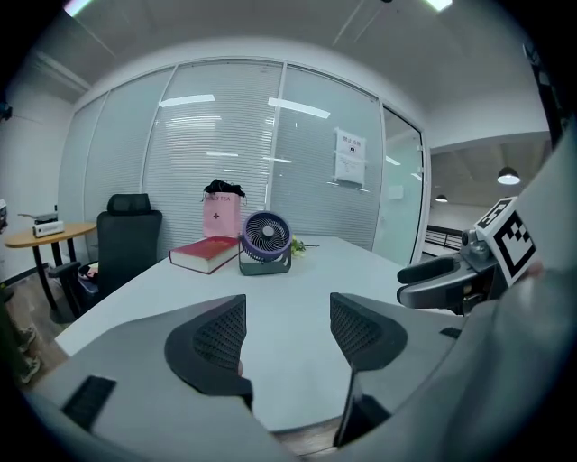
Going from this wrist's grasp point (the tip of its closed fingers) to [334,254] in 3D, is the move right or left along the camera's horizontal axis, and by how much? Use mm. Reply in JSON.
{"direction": "right", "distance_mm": 218}

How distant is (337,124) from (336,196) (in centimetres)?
68.6

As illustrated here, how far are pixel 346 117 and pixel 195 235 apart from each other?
1703 millimetres

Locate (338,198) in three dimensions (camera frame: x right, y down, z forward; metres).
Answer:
(0.433, -0.279, 1.143)

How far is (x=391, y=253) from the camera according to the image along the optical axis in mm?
1708

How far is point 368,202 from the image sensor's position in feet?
3.989

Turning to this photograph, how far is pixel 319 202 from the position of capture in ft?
3.648

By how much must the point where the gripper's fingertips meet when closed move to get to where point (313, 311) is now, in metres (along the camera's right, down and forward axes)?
(0.044, 0.120, 0.155)

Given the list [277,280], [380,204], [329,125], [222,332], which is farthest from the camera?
[380,204]

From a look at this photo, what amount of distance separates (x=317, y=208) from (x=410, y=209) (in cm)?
157.4

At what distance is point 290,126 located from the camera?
37.64 inches

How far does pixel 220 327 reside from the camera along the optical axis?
6.0 cm

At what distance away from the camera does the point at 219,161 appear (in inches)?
35.00

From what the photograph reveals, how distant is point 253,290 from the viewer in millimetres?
324

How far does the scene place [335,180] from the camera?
43.63 inches

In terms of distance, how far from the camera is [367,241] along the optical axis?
1289 millimetres

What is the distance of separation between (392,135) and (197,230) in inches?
100.24

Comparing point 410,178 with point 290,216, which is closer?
point 290,216

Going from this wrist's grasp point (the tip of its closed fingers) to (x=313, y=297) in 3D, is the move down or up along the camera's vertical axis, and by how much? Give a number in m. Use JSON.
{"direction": "down", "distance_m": 0.113}

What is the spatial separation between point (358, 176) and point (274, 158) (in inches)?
30.41

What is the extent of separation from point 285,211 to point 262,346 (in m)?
0.952

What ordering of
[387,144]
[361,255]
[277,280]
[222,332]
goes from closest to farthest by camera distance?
[222,332], [277,280], [361,255], [387,144]

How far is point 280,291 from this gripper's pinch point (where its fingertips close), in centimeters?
24.4

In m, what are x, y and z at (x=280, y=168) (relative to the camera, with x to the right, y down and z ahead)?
(-0.064, -0.484, 1.001)

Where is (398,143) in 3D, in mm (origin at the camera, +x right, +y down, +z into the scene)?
(1560, -1247, 1450)

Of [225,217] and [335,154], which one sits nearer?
[225,217]
